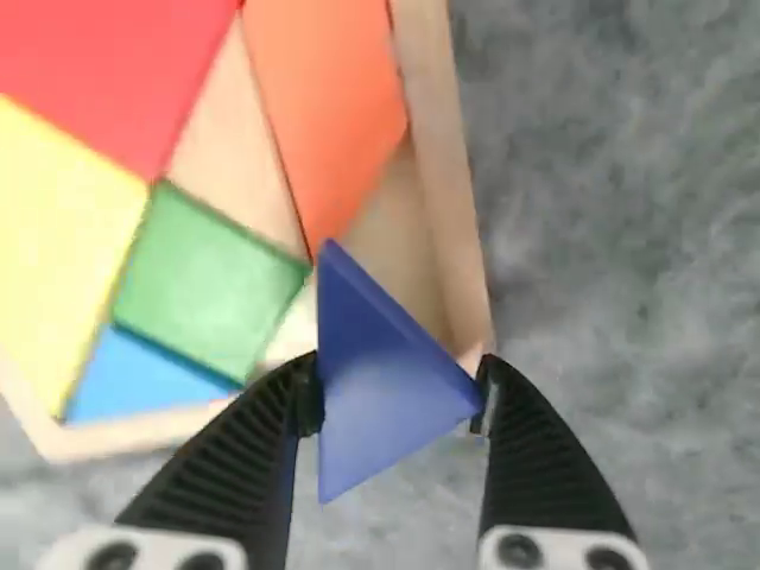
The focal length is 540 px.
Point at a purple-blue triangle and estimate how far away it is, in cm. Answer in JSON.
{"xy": [397, 392], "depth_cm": 11.1}
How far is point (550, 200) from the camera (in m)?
0.117
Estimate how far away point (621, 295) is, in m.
0.125
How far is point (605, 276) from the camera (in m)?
0.124
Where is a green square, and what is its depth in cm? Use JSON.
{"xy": [207, 291], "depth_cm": 12.3}
